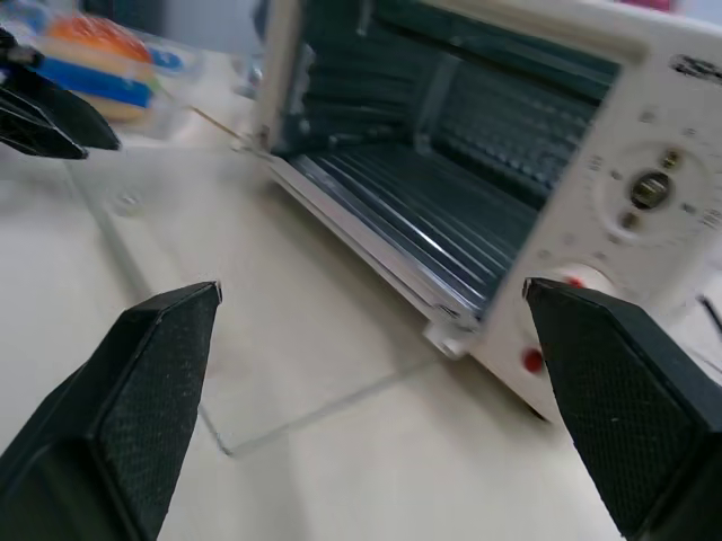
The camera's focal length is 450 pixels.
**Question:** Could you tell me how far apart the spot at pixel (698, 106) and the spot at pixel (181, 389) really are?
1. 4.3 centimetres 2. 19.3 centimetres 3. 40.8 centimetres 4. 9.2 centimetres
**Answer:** 2.

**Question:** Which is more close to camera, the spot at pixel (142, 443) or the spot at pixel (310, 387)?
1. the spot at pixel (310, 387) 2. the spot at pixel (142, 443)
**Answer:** 2.

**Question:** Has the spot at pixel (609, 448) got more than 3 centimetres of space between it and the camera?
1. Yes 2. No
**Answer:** 1.

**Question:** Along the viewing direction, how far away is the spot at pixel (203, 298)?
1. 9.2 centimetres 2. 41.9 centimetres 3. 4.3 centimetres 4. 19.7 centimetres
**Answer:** 1.

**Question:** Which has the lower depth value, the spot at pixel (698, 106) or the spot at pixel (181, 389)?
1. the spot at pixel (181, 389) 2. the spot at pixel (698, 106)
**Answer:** 1.

